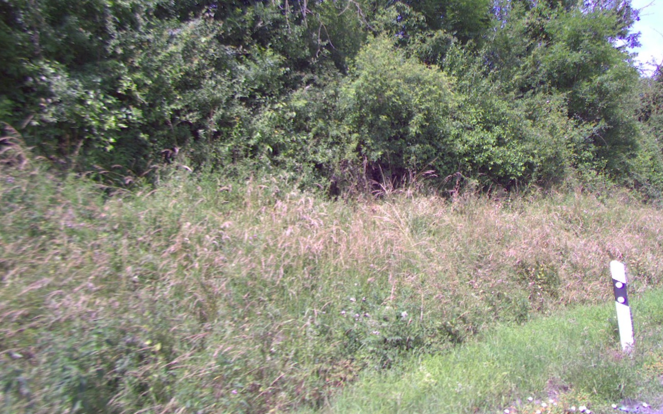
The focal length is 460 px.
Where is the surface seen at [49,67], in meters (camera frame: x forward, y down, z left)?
(5.27, -1.45, 3.05)

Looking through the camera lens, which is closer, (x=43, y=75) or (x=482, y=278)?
(x=43, y=75)

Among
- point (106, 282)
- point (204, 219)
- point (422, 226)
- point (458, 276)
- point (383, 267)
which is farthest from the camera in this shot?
point (422, 226)

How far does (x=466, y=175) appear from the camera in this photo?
10.8 m

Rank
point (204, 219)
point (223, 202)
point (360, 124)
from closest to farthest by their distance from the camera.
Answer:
point (204, 219) < point (223, 202) < point (360, 124)

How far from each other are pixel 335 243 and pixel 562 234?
649cm

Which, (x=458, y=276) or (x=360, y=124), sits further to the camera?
(x=360, y=124)

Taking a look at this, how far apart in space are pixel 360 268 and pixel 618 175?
1493 centimetres

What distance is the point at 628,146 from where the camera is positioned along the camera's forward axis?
1611cm

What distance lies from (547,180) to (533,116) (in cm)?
258

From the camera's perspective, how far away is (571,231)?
10.8m

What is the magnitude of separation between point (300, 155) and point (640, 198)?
1285 cm

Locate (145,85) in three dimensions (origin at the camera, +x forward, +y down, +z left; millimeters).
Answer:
(6277, -1535, 2421)

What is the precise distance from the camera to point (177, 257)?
15.7ft

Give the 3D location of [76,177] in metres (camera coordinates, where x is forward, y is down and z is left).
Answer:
(5.55, -0.32, 2.92)

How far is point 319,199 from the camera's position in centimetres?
722

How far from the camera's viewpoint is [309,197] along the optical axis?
22.7 feet

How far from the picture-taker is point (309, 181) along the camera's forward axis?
7.73 meters

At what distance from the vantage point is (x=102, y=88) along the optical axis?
5941mm

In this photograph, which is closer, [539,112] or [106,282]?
[106,282]

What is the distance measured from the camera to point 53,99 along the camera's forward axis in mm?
5298

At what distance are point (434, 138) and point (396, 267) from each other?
177 inches

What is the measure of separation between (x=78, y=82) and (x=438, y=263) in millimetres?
4938
